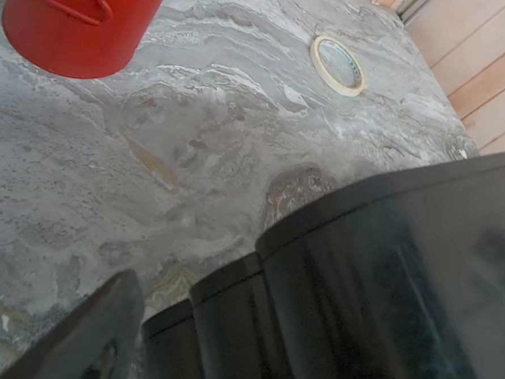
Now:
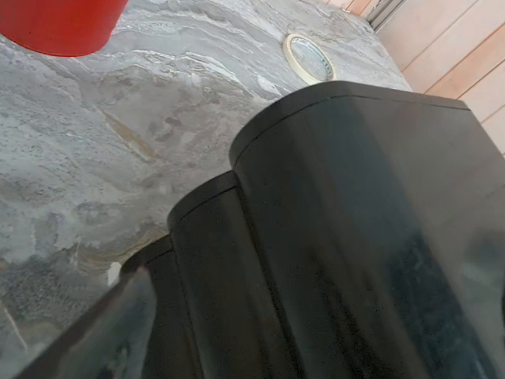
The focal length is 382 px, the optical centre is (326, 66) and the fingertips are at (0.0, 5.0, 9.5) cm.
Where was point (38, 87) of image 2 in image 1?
[61, 115]
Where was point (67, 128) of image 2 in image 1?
[90, 159]
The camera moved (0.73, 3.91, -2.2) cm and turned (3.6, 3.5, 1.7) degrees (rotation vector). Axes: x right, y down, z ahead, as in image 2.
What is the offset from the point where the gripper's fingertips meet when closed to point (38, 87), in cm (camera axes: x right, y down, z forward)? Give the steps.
Same point in image 1: (61, 115)
Lens distortion: small
Corrected for the turn = (61, 115) rotated by (-3.6, -3.5, -1.7) degrees = (24, 151)
Shift in y = 151 - 87 = 64 px
Pixels from centre = 151 - 66 = 85 px
Depth = (focal length * move down - pixels from centre * move ahead) / shift = (382 * 3.91 - 85 * (-2.2)) / 64 = (1493.62 - (-187)) / 64 = 1680.62 / 64 = 26.3 cm
Right of the camera: about -19.8 cm
Down from the camera: about 1.3 cm
From the fingertips = (right, down, depth) - fingertips = (-19.8, 1.3, 26.3) - (0.0, 5.0, 9.5) = (-19.8, -3.7, 16.8) cm
Would closing now pinch that exact spot? no
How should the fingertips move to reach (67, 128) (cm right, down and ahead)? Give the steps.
Same point in image 1: (90, 159)
Lens distortion: small
Corrected for the turn = (90, 159) rotated by (-3.6, -3.5, -1.7) degrees = (55, 197)
Shift in y = 197 - 128 = 69 px
Pixels from centre = 197 - 66 = 131 px
Depth = (focal length * move down - pixels from centre * move ahead) / shift = (382 * 3.91 - 131 * (-2.2)) / 69 = (1493.62 - (-288.2)) / 69 = 1781.82 / 69 = 25.8 cm
Right of the camera: about -17.5 cm
Down from the camera: about 3.9 cm
From the fingertips = (right, down, depth) - fingertips = (-17.5, 3.9, 25.8) - (0.0, 5.0, 9.5) = (-17.5, -1.1, 16.3) cm
Would closing now pinch that exact spot? no
